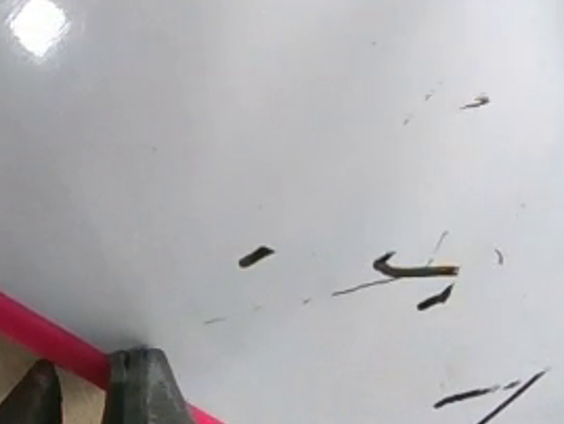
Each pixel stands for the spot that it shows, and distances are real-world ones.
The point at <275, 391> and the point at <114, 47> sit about eight centimetres from each other.
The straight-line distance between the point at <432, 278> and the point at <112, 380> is six centimetres.
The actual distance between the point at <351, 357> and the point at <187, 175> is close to six centimetres.
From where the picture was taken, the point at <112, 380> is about fourteen centimetres away.
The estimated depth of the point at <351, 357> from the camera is seventeen centimetres.
